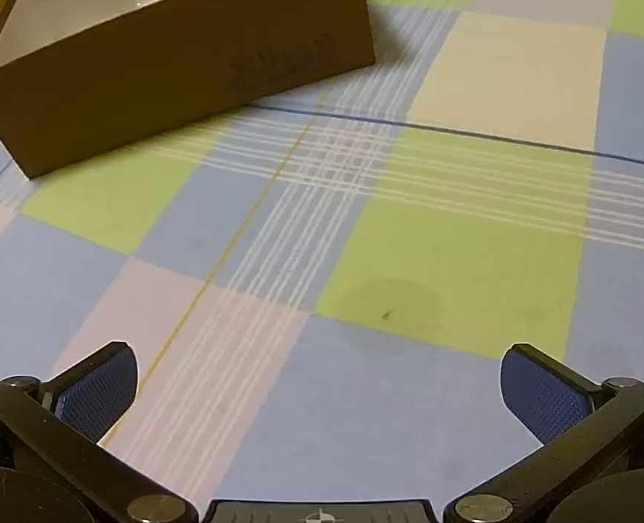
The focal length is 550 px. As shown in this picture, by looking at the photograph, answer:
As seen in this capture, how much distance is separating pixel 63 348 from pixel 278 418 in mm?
158

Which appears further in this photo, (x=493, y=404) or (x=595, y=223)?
(x=595, y=223)

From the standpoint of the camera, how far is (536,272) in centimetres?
31.2

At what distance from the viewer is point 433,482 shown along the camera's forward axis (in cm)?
25.5

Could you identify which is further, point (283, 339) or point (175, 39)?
point (175, 39)

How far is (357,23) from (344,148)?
0.359 feet

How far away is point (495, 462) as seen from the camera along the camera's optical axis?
0.254 meters

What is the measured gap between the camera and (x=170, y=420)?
29.8cm

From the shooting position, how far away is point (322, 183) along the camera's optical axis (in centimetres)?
38.8

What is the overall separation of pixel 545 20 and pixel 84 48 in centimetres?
40.4

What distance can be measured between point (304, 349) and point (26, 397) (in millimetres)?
236

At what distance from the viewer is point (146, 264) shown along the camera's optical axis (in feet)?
1.218

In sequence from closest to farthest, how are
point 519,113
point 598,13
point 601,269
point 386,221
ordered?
point 601,269 → point 386,221 → point 519,113 → point 598,13

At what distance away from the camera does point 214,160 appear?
424 mm

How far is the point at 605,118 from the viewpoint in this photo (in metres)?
0.371

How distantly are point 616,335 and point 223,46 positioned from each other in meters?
0.344

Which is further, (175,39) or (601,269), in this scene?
(175,39)

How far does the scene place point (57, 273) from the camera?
38.2cm

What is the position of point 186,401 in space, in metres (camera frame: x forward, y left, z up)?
(0.304, 0.076, -0.080)

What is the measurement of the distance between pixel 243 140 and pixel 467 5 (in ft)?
0.857

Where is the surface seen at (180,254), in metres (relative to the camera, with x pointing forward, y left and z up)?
(0.372, 0.096, 0.004)

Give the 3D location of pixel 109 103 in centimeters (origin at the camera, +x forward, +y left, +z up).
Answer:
(42.0, 17.4, 12.7)

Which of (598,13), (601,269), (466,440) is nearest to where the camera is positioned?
(466,440)
